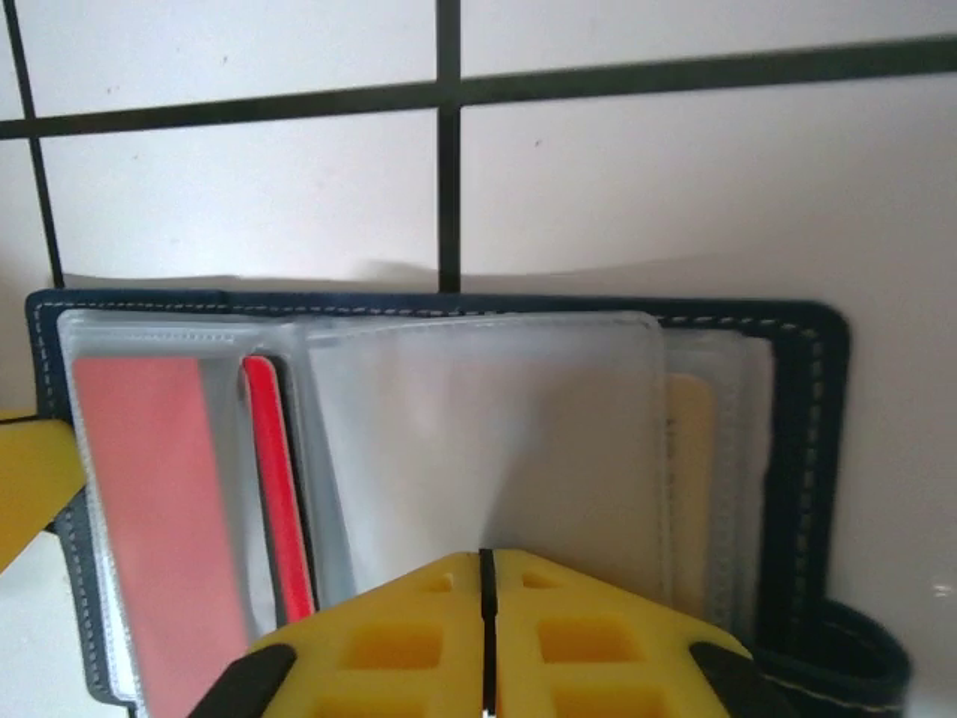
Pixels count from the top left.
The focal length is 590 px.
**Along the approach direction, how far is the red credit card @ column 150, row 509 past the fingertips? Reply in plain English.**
About 24 millimetres along the axis.

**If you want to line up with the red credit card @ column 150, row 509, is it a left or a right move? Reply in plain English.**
The red credit card @ column 150, row 509? left.

